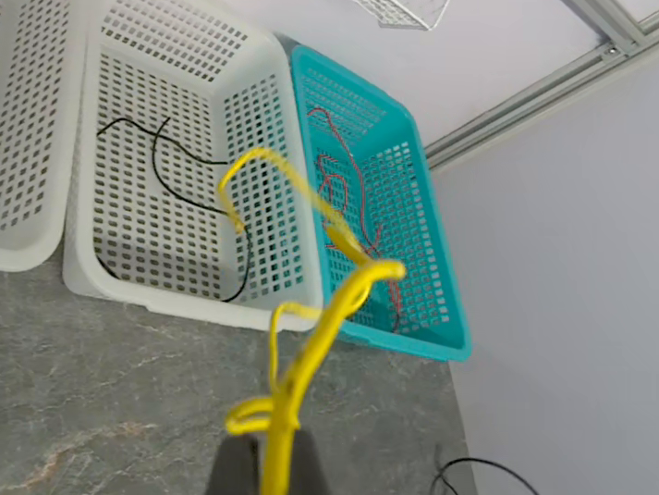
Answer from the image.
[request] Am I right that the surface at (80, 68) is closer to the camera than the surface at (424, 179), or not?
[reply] yes
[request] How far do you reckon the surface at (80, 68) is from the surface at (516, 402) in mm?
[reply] It comes to 743 mm.
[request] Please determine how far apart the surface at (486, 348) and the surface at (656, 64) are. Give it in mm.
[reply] Somewhere around 448 mm.
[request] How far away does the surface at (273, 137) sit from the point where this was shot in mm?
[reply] About 708 mm from the camera.
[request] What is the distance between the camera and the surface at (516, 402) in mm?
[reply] That's 971 mm.
